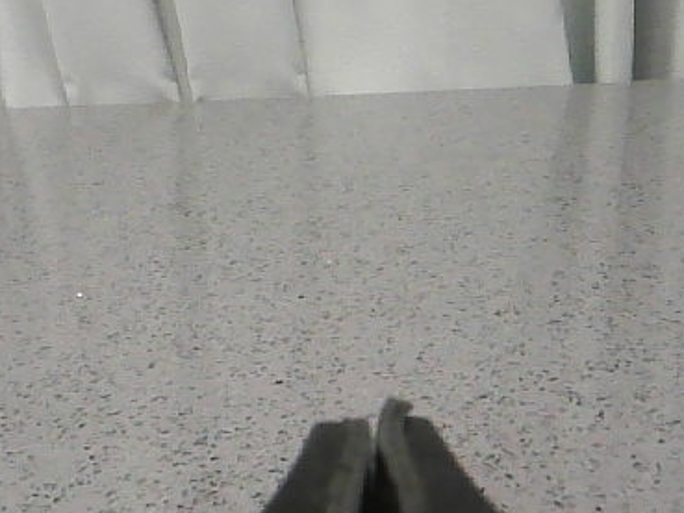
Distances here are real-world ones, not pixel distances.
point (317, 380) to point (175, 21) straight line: 43.5 centimetres
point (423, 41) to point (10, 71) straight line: 31.3 centimetres
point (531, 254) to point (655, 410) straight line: 12.5 centimetres
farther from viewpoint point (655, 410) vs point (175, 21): point (175, 21)
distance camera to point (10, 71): 70.1 centimetres
